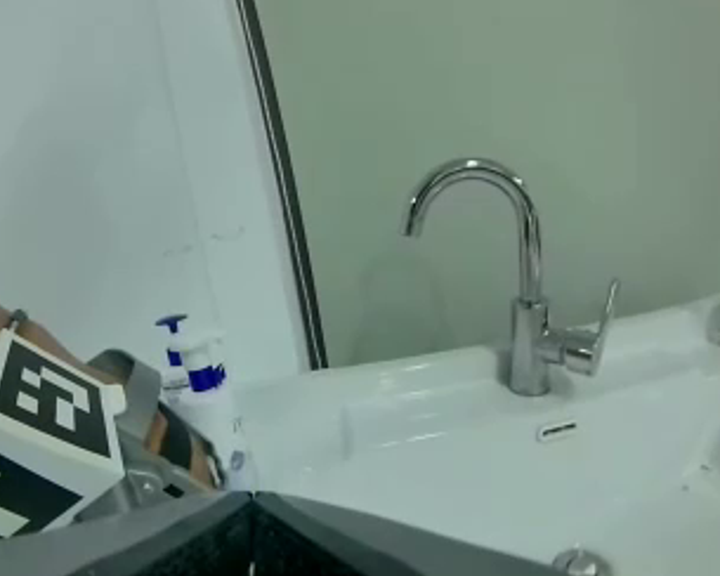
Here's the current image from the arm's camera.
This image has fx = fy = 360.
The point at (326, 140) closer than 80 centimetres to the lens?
yes
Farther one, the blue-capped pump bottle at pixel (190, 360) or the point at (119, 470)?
blue-capped pump bottle at pixel (190, 360)
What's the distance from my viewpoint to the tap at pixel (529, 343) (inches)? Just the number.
15.5
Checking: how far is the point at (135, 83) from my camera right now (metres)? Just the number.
0.370
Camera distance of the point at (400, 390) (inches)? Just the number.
16.9
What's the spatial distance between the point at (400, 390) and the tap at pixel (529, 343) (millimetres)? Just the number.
156
